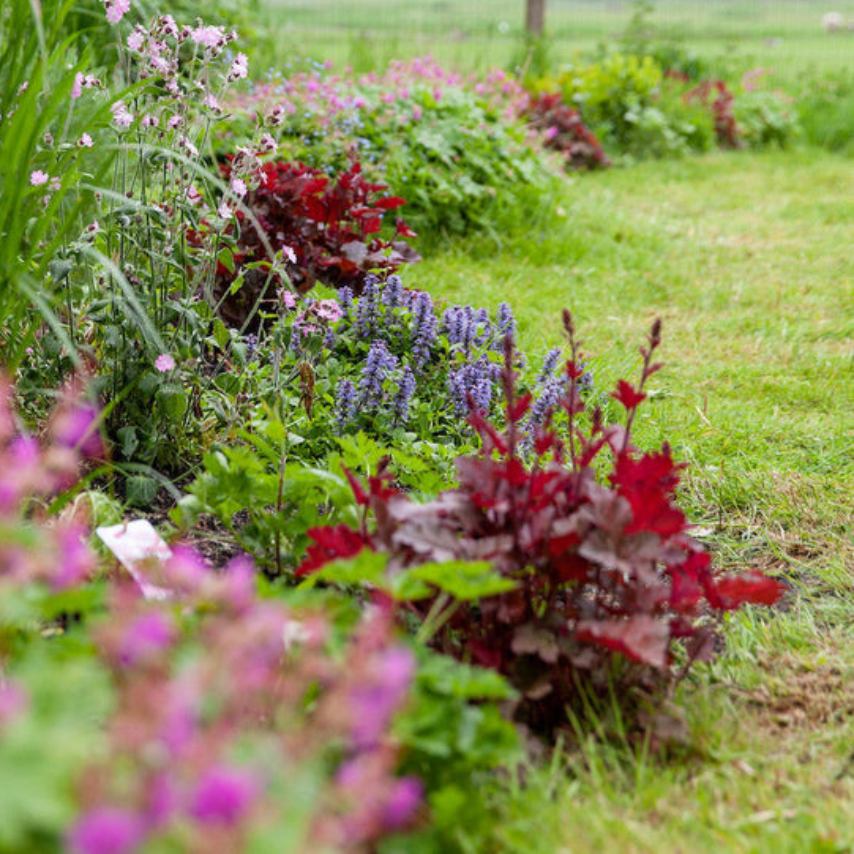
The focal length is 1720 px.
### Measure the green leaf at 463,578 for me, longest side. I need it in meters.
Probably 0.11 metres.

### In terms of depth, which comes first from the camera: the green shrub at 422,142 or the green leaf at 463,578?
The nearer one is the green leaf.

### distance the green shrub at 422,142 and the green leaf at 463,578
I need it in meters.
Looks like 1.99 metres.

